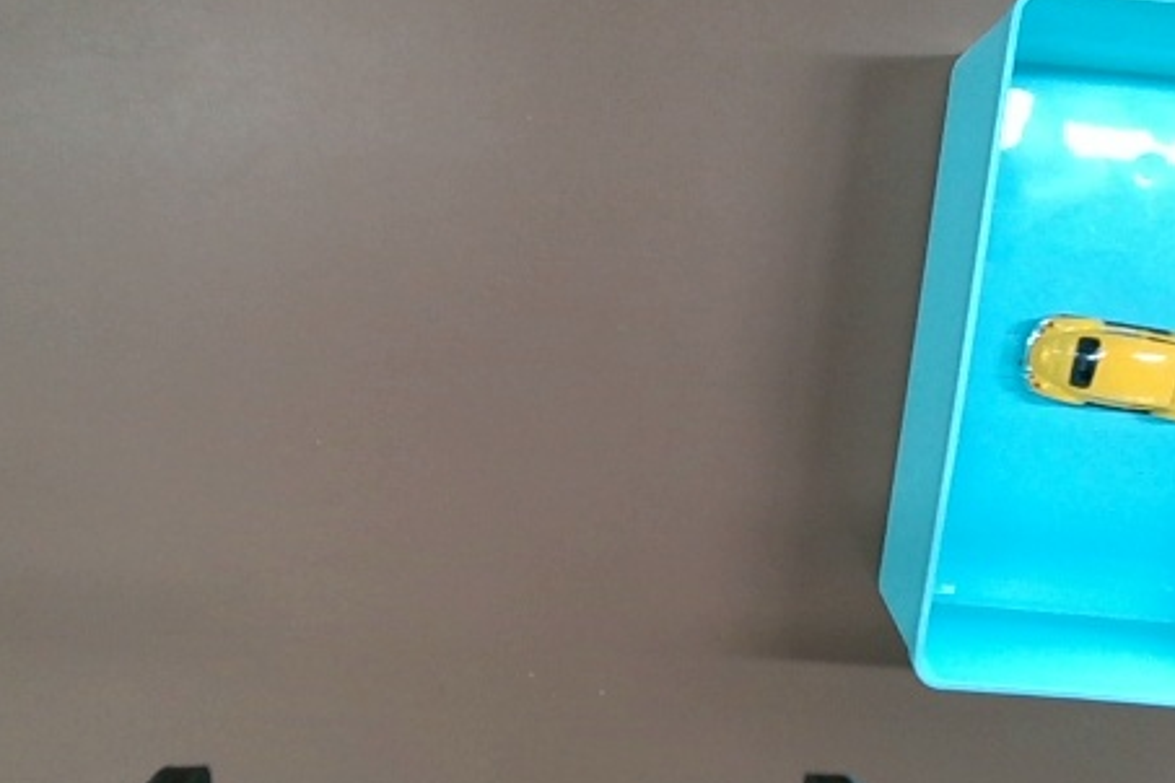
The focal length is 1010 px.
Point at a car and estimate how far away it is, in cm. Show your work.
Pixel: (1085, 361)
Opposite edges: (1121, 407), (1134, 325)
Span in the image = √((1134 − 1121)² + (407 − 325)²) = 83 px
Actual span ≈ 4.4 cm
Distance from the camera = focal length × actual span / span in the image = 1010 × 4.4 / 83 = 53.5 cm
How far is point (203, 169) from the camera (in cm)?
54.1
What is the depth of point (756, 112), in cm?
53.1
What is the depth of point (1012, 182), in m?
0.53
